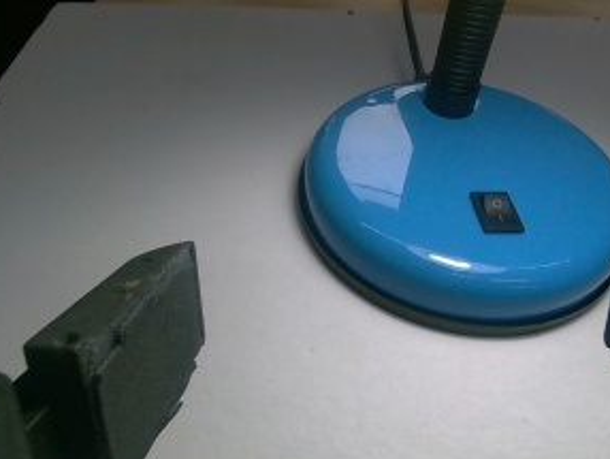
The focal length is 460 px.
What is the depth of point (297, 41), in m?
0.30
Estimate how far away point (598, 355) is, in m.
0.16
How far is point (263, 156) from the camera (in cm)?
22.3
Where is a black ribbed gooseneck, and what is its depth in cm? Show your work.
Pixel: (461, 37)
Endpoints: (437, 48), (484, 61)
Size in the image = sqrt((484 - 437)^2 + (61 - 48)^2) = 49 px
Real size: about 2.1 cm
Depth = focal length * real size / size in the image = 460 * 2.1 / 49 = 19.7 cm
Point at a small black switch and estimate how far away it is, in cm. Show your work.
Pixel: (498, 218)
Endpoints: (476, 212), (517, 212)
Size in the image = 517 - 476 = 41 px
Real size: about 1.5 cm
Depth = focal length * real size / size in the image = 460 * 1.5 / 41 = 16.8 cm
